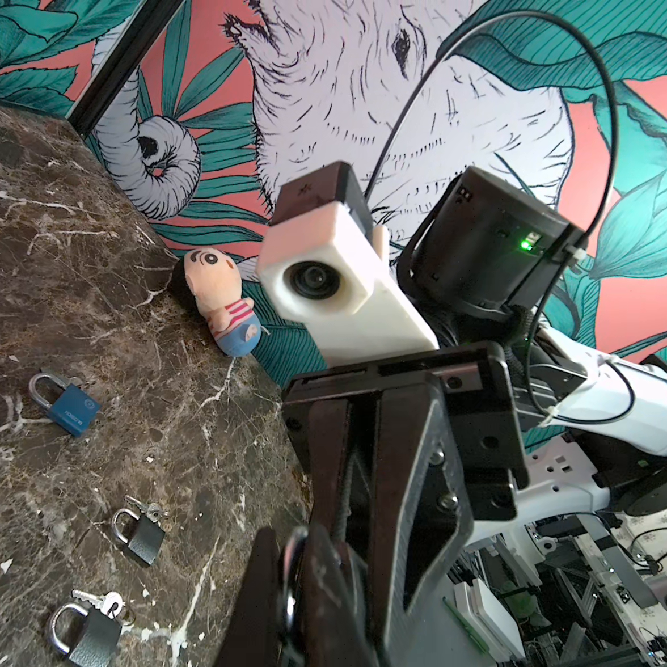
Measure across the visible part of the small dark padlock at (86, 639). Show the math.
Actual span ≈ 5.1 cm
Endpoints: (49, 620), (114, 653)
Apparent span = √((114 − 49)² + (653 − 620)²) = 73 px
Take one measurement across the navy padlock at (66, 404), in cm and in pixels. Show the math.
Actual span ≈ 6.6 cm
Endpoints: (31, 378), (90, 422)
Apparent span = √((90 − 31)² + (422 − 378)²) = 74 px
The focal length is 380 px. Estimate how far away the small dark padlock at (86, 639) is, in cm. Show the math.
Depth = focal length × actual span ÷ apparent span = 380 × 5.1 ÷ 73 = 26.5 cm
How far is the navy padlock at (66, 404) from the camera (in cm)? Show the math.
Depth = focal length × actual span ÷ apparent span = 380 × 6.6 ÷ 74 = 33.9 cm
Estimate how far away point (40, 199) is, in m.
0.495
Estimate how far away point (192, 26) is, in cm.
63.8
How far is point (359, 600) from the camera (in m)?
0.107
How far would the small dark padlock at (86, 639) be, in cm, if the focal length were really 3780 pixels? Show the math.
Depth = focal length × actual span ÷ apparent span = 3780 × 5.1 ÷ 73 = 264.1 cm
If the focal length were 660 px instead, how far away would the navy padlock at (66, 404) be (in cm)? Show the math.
Depth = focal length × actual span ÷ apparent span = 660 × 6.6 ÷ 74 = 58.9 cm
